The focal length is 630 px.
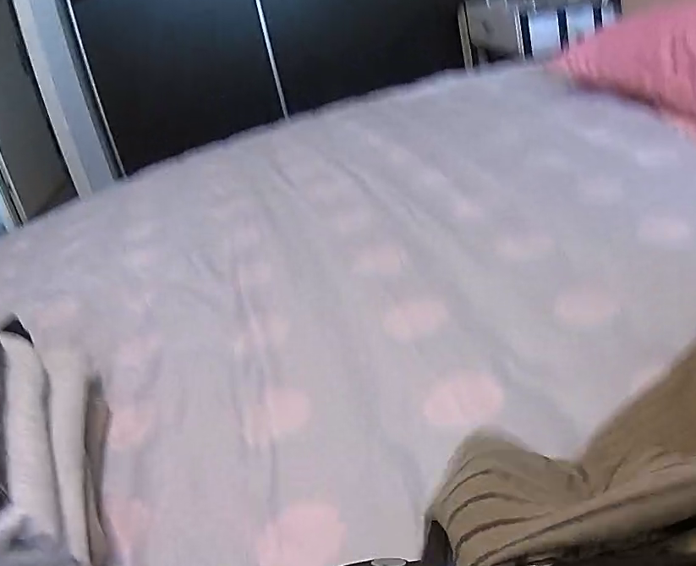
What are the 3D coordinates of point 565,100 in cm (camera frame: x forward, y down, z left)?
(104.4, -33.7, -37.1)

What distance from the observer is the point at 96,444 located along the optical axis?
517 mm

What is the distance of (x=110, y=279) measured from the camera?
83.6 centimetres

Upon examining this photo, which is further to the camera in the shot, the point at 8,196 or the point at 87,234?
the point at 8,196

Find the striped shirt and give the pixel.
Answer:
(673, 486)

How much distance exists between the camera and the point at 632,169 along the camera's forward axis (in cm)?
76.7

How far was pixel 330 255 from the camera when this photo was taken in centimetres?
73.5

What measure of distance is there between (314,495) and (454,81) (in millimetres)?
1033

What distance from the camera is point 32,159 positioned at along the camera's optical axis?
1.842 m

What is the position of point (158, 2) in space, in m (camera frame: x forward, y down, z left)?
(1.590, -0.795, 0.560)

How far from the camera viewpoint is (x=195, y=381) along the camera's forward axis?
588mm

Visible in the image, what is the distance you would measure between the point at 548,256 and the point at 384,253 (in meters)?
0.184

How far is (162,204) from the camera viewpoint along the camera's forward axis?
3.384 ft

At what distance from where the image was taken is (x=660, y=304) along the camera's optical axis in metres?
0.525

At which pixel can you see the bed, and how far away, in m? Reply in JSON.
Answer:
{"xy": [335, 225], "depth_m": 0.800}

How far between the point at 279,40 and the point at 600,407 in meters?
1.568

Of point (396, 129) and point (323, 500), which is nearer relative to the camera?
point (323, 500)

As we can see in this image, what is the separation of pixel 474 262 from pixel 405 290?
3.20 inches
